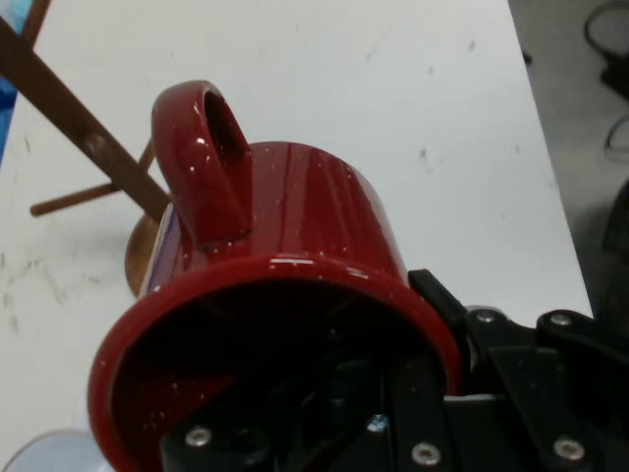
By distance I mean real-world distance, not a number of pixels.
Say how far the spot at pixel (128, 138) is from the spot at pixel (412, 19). Approximately 33.8 cm.
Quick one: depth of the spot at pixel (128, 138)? Approximately 66.9 cm.
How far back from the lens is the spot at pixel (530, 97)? Approximately 56.4 cm.
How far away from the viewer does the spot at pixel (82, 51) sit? Approximately 75.5 cm.
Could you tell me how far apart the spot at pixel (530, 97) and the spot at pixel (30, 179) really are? Approximately 54.0 cm.
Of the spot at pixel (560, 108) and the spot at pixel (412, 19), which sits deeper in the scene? The spot at pixel (560, 108).
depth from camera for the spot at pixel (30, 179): Approximately 67.9 cm.
